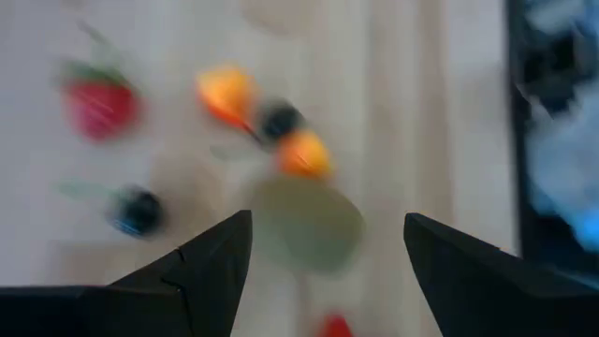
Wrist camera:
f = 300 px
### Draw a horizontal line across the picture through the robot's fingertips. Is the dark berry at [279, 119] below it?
No.

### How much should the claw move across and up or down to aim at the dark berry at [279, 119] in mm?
24 millimetres to the left and 23 millimetres up.

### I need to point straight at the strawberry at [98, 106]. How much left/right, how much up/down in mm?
107 millimetres to the left and 36 millimetres up.

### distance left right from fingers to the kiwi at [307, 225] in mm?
8 millimetres to the left.

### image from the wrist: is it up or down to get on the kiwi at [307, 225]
Down.

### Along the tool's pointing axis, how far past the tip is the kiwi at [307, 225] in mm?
Roughly 30 millimetres.

